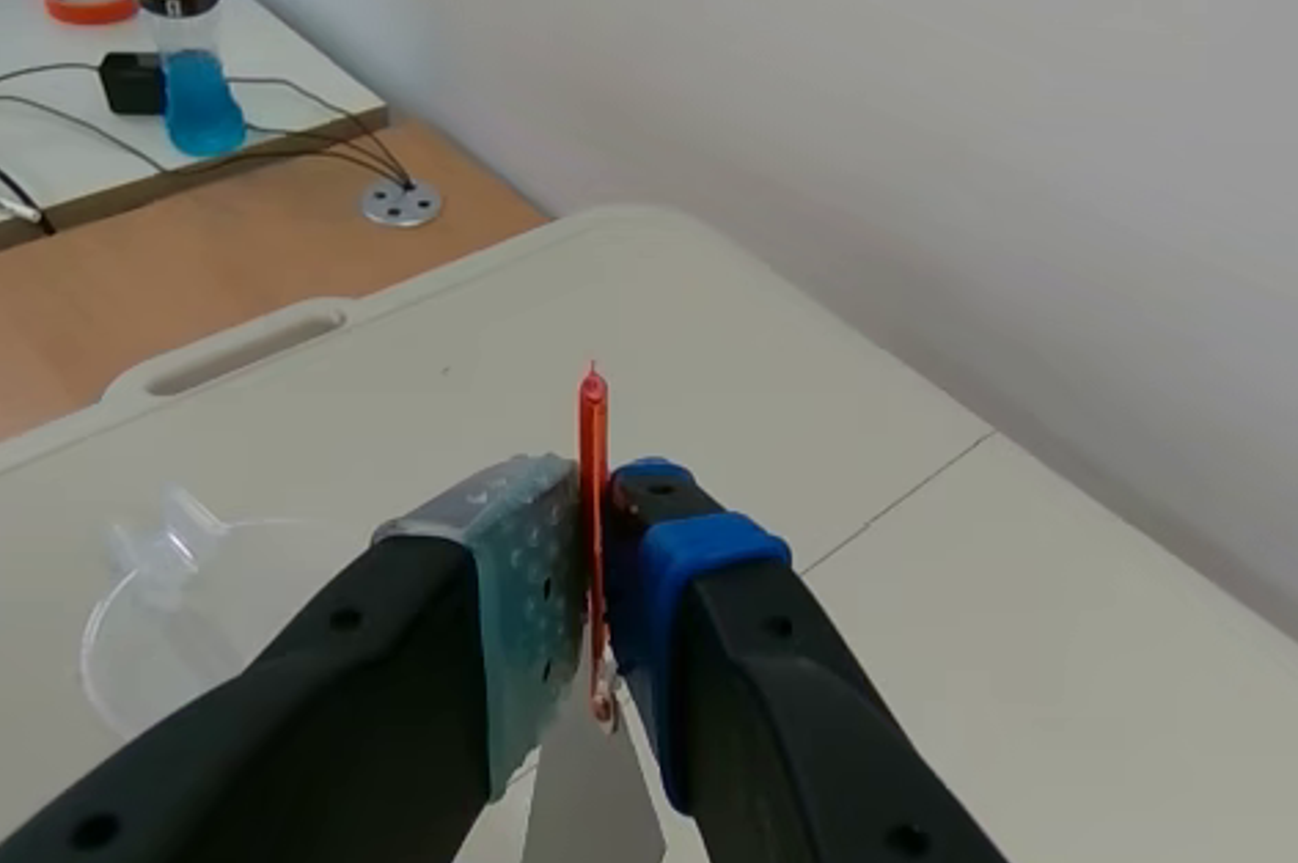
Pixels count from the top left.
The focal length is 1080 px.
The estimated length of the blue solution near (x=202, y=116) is 0.09 metres.
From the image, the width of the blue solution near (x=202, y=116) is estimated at 0.06 metres.
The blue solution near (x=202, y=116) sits 0.99 metres from the camera.
